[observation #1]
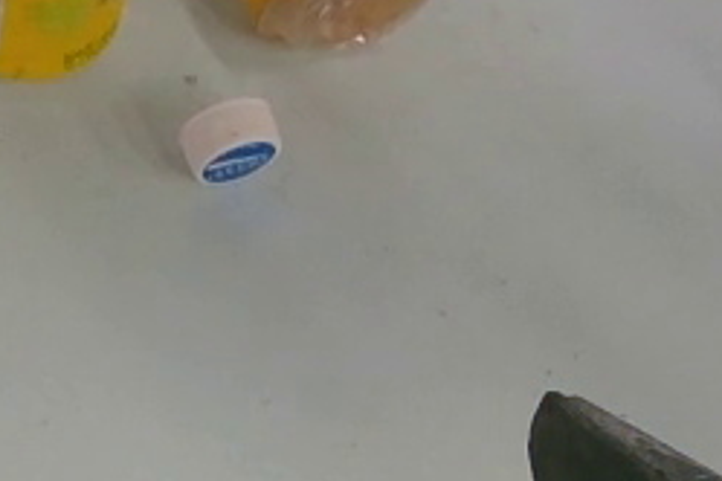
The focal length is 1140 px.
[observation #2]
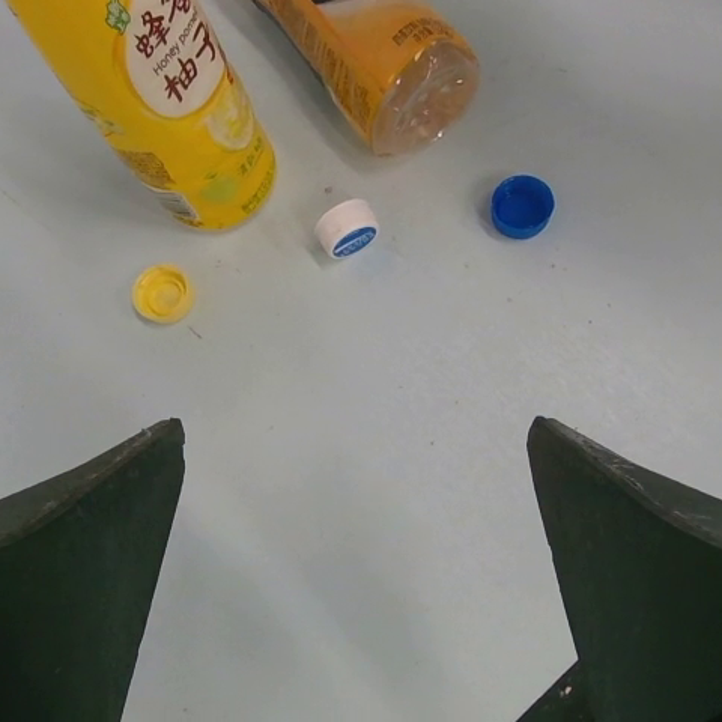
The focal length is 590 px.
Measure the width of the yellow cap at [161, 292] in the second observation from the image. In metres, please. 0.033
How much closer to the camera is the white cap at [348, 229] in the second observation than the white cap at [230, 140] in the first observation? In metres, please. 0.063
